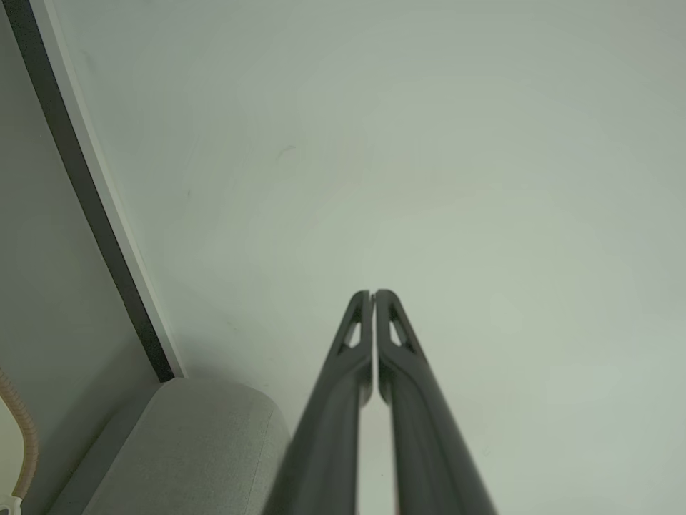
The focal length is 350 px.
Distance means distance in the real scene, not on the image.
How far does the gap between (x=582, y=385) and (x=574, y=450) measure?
0.27 metres

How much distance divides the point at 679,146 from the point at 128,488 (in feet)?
3.29

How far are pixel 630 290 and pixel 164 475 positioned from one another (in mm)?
892

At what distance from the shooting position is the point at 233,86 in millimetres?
533

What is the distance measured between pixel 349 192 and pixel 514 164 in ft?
0.90

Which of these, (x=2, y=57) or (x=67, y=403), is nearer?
(x=2, y=57)

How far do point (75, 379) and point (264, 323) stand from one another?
13.29 inches

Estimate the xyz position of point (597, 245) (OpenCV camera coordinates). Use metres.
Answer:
(0.468, -0.023, 0.612)

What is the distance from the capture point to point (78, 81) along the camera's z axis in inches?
21.33

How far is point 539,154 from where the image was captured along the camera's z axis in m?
0.55

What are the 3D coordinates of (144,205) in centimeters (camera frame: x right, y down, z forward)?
(-35.0, -9.1, 63.9)

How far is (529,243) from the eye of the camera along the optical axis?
62.4 centimetres

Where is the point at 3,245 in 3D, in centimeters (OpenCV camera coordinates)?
(-47.1, -1.6, 49.5)

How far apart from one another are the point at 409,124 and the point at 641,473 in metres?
1.21

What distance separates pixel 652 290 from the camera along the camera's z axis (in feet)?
2.11

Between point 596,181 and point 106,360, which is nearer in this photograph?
point 596,181

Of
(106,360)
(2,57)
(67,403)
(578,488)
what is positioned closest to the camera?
(2,57)

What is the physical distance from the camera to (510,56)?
1.600ft

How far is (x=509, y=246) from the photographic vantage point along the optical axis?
2.070 ft

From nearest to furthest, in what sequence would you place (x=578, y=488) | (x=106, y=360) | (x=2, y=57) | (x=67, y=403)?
(x=2, y=57) < (x=67, y=403) < (x=106, y=360) < (x=578, y=488)

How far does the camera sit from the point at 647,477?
926 millimetres

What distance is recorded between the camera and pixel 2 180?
49.4cm

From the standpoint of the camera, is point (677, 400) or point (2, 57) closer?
point (2, 57)
